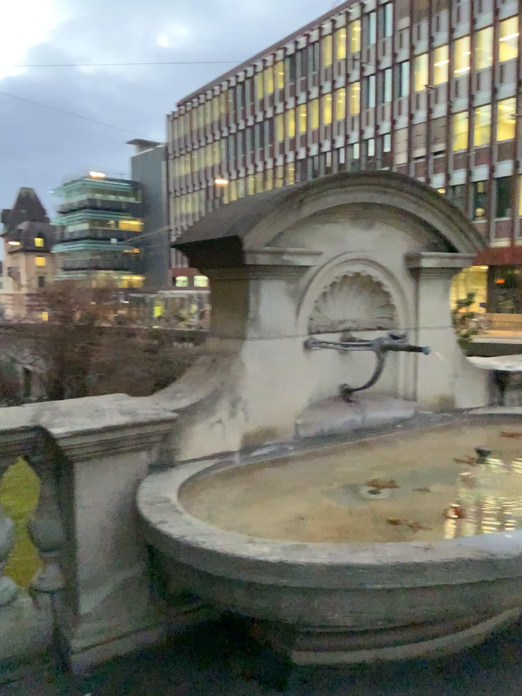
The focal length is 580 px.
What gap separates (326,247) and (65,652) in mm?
2275

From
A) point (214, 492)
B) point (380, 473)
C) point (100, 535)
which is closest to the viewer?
point (100, 535)

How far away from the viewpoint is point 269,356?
298 centimetres

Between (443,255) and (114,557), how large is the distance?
98.9 inches

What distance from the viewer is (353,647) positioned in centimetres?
244

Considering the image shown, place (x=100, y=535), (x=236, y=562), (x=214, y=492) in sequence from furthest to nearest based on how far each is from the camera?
1. (x=214, y=492)
2. (x=100, y=535)
3. (x=236, y=562)

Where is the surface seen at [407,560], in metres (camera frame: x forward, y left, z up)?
(1.79, -0.46, -0.68)

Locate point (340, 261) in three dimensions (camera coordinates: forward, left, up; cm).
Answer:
(321, -44, 44)

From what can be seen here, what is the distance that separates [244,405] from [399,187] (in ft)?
4.88

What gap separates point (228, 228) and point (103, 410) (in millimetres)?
1011

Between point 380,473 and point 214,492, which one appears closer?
point 214,492

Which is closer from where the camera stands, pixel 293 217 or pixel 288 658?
pixel 288 658

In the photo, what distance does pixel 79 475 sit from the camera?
2408 millimetres

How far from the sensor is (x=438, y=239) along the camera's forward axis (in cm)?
352

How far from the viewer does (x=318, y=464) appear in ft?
10.6

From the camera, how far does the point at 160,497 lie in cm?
220

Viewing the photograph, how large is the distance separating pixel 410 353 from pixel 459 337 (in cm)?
44

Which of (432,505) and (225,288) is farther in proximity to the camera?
(432,505)

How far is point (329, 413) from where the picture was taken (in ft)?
10.7

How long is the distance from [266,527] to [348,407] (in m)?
0.83

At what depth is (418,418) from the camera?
363 centimetres

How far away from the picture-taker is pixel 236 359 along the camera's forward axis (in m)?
2.86

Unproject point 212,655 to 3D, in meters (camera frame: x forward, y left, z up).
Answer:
(2.54, 0.21, -1.38)
